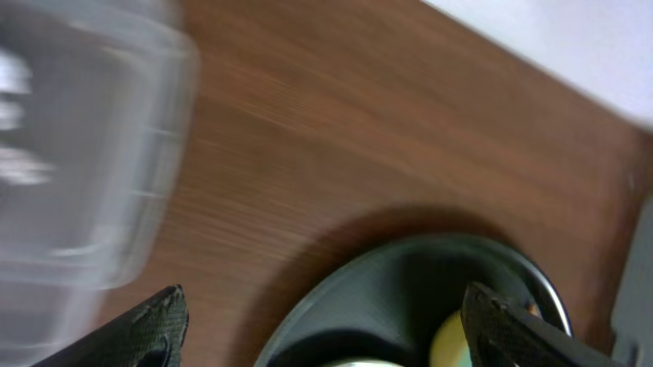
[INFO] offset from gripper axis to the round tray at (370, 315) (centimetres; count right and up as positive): [4, -17]
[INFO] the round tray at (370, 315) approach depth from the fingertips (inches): 6
